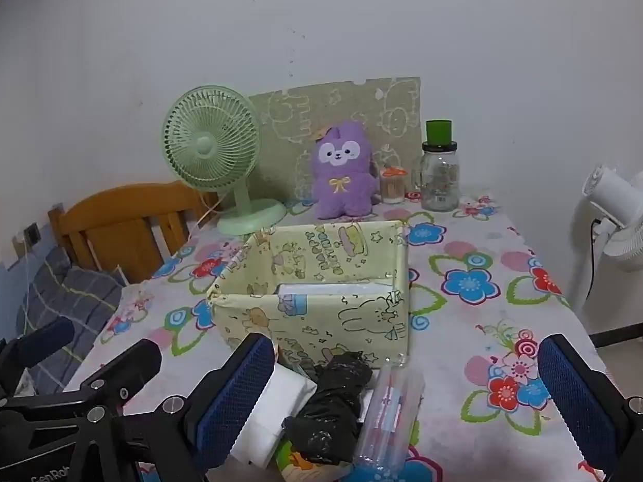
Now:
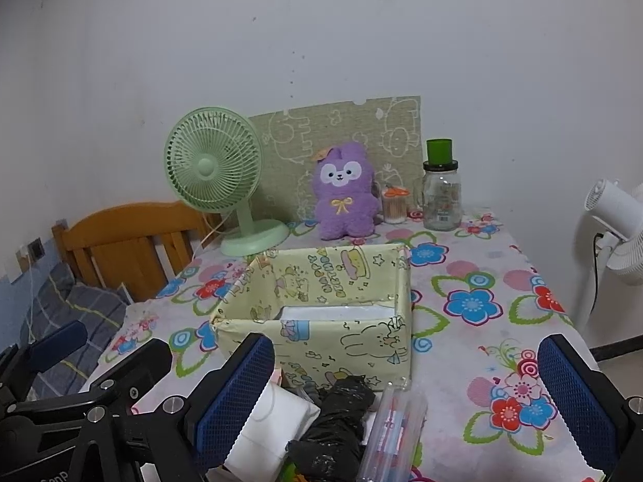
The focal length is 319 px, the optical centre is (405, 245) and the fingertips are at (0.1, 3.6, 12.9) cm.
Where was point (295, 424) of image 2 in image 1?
[291, 402]
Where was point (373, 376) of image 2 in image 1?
[370, 352]
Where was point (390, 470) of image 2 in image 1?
[387, 448]
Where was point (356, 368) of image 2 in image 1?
[353, 344]
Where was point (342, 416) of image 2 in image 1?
[339, 392]
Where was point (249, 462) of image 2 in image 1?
[244, 441]
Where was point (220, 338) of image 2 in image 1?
[216, 314]
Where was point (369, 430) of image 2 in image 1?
[366, 407]
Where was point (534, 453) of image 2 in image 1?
[532, 433]
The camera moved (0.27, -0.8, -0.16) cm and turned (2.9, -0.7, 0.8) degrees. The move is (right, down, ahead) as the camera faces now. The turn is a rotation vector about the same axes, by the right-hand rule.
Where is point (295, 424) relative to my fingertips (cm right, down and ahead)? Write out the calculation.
Same point in image 1: (291, 402)
Lens distortion: too large to triangulate
Depth ≈ 20.7 cm
Right of the camera ≈ -8.4 cm
Down from the camera ≈ 13.8 cm
Offset = (right, down, depth) - fingertips = (-8.4, 13.8, 20.7) - (0.1, 3.6, 12.9) = (-8.5, 10.2, 7.8) cm
Between the fingers? no
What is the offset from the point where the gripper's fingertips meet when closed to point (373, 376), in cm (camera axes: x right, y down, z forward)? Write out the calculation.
Same point in image 1: (370, 352)
Lens distortion: small
With the camera's turn undone = (370, 352) rotated by (-2.9, 0.7, -0.8) degrees = (375, 371)
Parallax in y = 371 - 376 = -5 px, too small to triangulate
Depth ≈ 28.6 cm
Right of the camera ≈ -3.0 cm
Down from the camera ≈ 12.4 cm
Offset = (right, down, depth) - fingertips = (-3.0, 12.4, 28.6) - (0.1, 3.6, 12.9) = (-3.1, 8.8, 15.7) cm
Between the fingers? no
